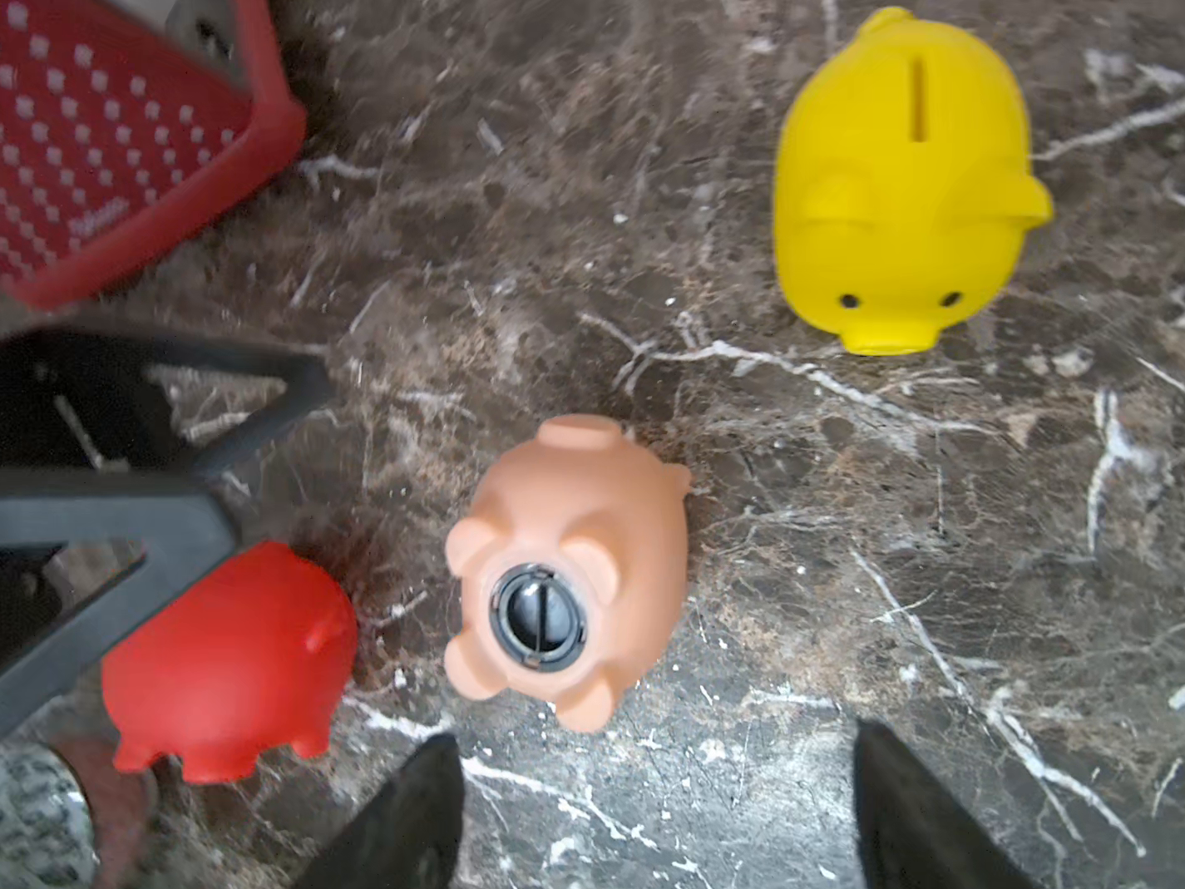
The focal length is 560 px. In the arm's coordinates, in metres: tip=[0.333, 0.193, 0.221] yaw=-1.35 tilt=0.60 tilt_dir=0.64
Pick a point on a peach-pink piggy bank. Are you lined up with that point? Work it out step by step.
Peach-pink piggy bank: pixel (569, 548)
Spot straight below the gripper: (766, 574)
Gap right in the image: about -0.065 m
Gap up in the image: about 0.021 m
Image right, in the arm's axes = (cos(yaw), sin(yaw)) = (cos(-1.35), sin(-1.35)) = (0.219, -0.976)
Image up, in the arm's axes = (-sin(yaw), cos(yaw)) = (0.976, 0.219)
Move = gap right * image right + gap up * image up = -0.065 * (0.219, -0.976) + 0.021 * (0.976, 0.219) = (0.006, 0.068) m
New position = tip + move = (0.333, 0.193) + (0.006, 0.068) = (0.339, 0.261) m
Length of the move = sqrt(0.006^2 + 0.068^2) = 0.068 m
Lined up (within 0.02 m)? 0.068 >= 0.02, so no
